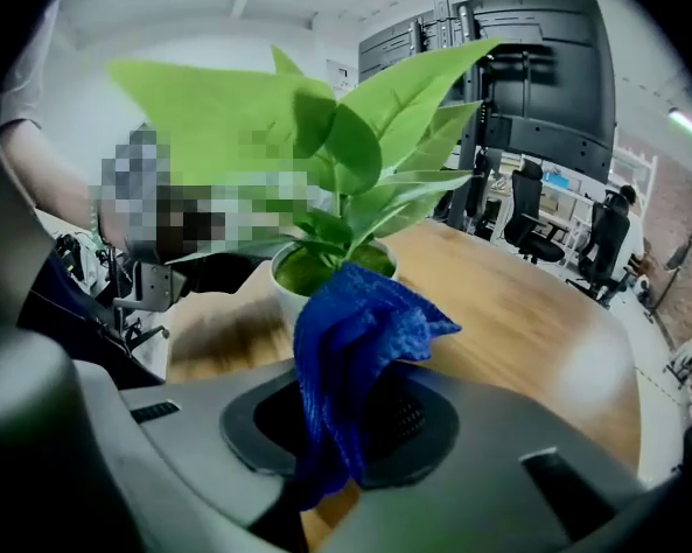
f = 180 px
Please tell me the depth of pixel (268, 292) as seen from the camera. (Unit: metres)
The camera is 0.237 m from pixel (268, 292).

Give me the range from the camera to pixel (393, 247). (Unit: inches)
Estimated at 13.1 in.

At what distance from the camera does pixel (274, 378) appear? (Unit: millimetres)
71 mm, roughly.

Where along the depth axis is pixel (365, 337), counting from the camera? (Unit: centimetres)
Roughly 7.7 cm from the viewpoint.

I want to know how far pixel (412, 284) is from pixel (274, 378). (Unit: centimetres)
That's roughly 21.9 cm.

